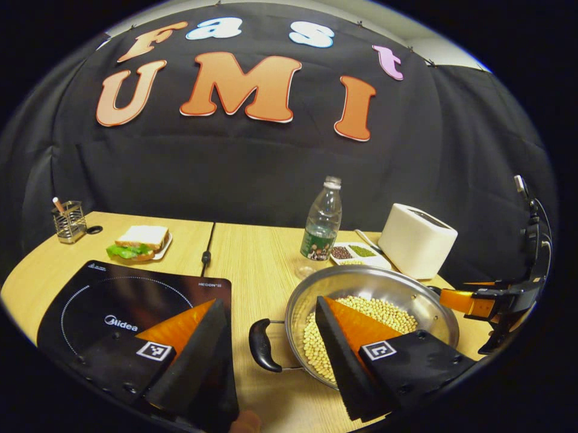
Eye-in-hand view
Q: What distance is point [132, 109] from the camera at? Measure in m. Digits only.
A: 0.387
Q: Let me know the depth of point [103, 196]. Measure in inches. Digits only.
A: 18.9
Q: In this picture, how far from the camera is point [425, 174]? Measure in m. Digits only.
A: 0.703
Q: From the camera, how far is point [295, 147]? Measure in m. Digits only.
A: 0.566
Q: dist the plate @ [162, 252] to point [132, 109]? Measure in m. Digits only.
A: 0.569
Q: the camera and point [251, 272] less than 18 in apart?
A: yes
